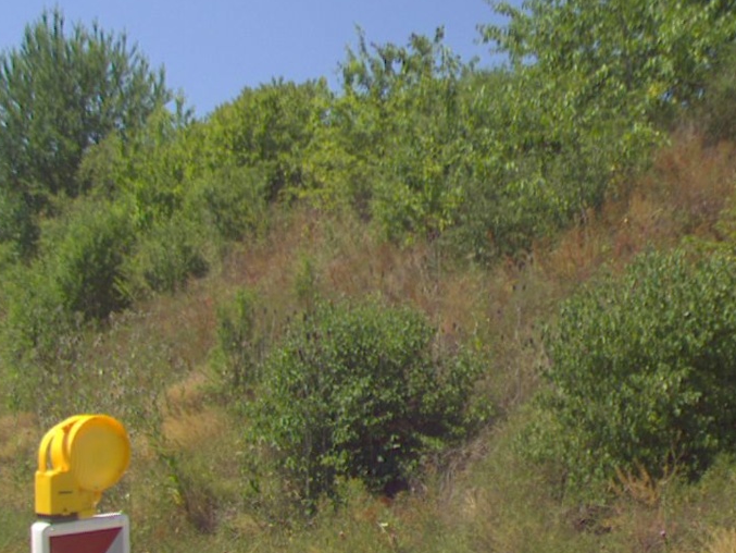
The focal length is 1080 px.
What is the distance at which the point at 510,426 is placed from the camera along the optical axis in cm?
951

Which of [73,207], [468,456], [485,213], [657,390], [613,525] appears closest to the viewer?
[613,525]

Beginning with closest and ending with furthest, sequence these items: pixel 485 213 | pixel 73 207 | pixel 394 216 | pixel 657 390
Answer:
1. pixel 657 390
2. pixel 485 213
3. pixel 394 216
4. pixel 73 207

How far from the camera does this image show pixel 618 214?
1310 cm

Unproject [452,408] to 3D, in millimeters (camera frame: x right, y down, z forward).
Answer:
(801, 1212, 10150)

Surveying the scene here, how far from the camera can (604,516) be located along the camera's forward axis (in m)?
8.21

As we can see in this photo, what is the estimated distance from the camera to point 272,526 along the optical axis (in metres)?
10.2

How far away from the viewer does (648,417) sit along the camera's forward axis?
7999mm

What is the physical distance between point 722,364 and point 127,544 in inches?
234

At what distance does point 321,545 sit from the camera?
882 centimetres

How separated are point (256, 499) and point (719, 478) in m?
4.55

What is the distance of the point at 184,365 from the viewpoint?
1553cm

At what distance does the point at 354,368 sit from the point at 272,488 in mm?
1509

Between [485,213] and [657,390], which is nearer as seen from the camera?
[657,390]

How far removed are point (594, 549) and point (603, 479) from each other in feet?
3.74

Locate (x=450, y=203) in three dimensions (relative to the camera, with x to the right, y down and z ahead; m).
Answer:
(1.15, -0.96, 15.28)

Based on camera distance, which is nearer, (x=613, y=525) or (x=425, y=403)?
(x=613, y=525)

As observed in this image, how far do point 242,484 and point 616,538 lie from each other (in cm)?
488

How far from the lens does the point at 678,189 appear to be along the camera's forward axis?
1278cm

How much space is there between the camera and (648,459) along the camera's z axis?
827 cm

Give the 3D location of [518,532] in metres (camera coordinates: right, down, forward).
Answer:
(1.09, 1.80, 7.73)

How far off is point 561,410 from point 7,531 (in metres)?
7.15

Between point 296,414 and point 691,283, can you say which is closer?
point 691,283
